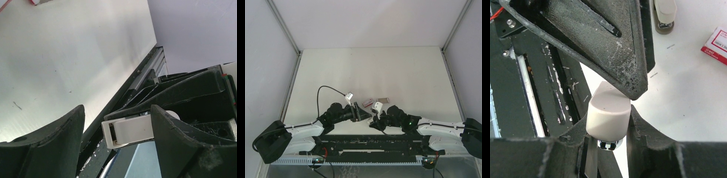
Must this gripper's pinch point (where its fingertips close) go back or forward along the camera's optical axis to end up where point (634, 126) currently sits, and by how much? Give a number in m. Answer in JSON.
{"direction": "back", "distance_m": 0.057}

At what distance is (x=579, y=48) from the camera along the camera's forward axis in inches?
3.39

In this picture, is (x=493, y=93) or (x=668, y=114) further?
(x=493, y=93)

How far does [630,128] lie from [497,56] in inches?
11.72

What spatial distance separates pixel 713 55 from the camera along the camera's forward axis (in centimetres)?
20.2

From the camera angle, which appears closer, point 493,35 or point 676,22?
point 676,22

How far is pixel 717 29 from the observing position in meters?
0.202

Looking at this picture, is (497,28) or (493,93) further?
(497,28)

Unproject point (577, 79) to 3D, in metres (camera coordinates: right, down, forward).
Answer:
(-0.051, -0.016, 0.267)

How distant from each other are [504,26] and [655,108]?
296 mm

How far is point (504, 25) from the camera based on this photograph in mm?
293

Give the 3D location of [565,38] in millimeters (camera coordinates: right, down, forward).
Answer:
(-22, -27, 85)

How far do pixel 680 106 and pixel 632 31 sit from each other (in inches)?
6.51

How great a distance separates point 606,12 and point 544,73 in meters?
0.214

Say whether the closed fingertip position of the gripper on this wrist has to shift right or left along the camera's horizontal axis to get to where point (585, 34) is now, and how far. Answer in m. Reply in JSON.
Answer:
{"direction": "left", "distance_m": 0.017}

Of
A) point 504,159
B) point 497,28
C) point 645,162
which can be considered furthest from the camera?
point 497,28

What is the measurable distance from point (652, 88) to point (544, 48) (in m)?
0.191

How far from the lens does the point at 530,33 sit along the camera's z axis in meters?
0.285

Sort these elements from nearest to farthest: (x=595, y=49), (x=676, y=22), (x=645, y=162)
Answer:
(x=645, y=162) → (x=595, y=49) → (x=676, y=22)

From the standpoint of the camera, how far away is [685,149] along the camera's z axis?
1.27 inches

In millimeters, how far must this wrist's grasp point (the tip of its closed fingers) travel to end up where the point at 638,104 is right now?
81

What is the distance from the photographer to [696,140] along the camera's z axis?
196 mm

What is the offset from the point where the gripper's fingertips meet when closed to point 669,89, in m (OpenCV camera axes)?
(0.079, -0.017, 0.066)

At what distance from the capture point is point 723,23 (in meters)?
0.216

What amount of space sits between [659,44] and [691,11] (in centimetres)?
7.1

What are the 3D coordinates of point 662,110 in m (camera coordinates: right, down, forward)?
(0.073, 0.029, 0.213)

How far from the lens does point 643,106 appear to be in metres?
0.219
